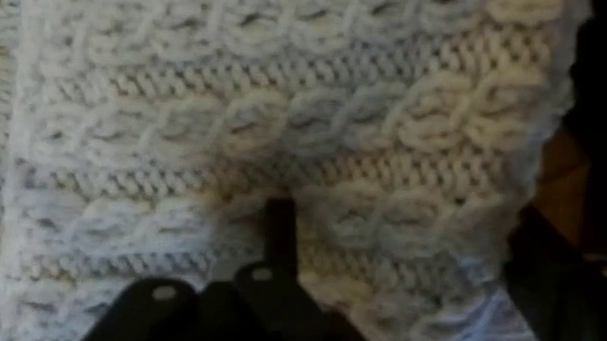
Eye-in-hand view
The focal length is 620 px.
How far is the surface at (145, 73) from the surface at (426, 209)?
A. 2.9 inches B. 0.9 inches C. 1.7 inches
A
Seen from the camera, which is farther off, the surface at (426, 209) or the surface at (182, 292)?
A. the surface at (426, 209) B. the surface at (182, 292)
A
If I'm looking through this camera, how far away is the surface at (104, 121)?
A. 13.0 inches B. 2.8 inches C. 1.3 inches D. 6.0 inches
D
Depth to the surface at (145, 73), please.
A. 10.2 inches B. 17.8 inches C. 5.9 inches D. 31.0 inches
C
